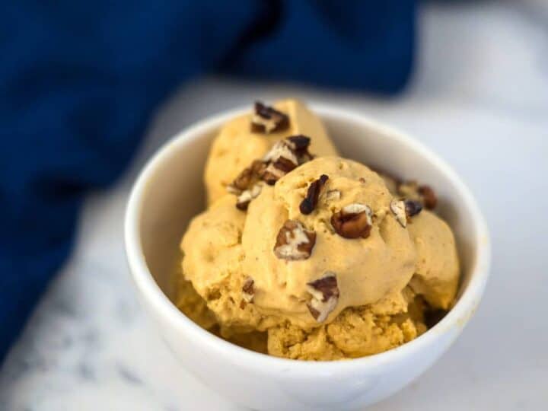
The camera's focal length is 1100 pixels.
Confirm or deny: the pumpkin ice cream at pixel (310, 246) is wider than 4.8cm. yes
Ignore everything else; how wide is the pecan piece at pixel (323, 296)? 0.9cm
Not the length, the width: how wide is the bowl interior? 10.4cm
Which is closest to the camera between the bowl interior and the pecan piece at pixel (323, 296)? the pecan piece
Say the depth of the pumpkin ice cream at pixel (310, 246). 31.0cm
